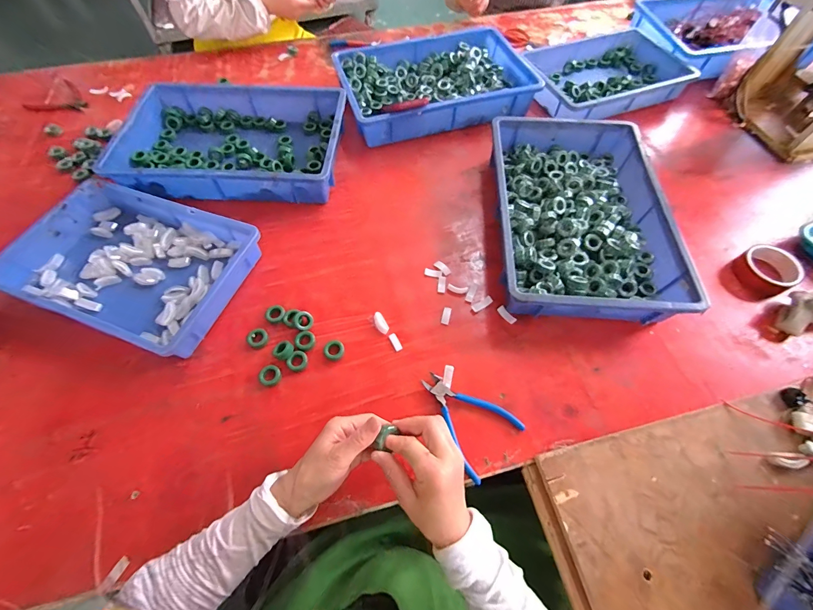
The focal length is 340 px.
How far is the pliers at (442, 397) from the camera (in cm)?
49.0
